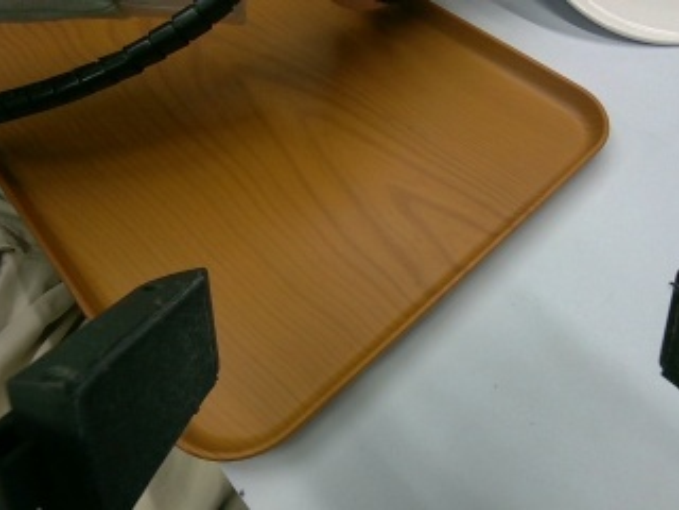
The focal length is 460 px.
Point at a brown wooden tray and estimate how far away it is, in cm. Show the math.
Pixel: (300, 179)
Opposite edges: (92, 313), (483, 34)
Span in pixels = √((483 - 92)² + (313 - 34)²) = 480 px
Real span ≈ 26.8 cm
Depth = focal length · real span / span in pixels = 460 · 26.8 / 480 = 25.7 cm
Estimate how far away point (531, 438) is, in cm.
17.9
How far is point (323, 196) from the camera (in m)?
0.240
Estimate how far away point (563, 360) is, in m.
0.195
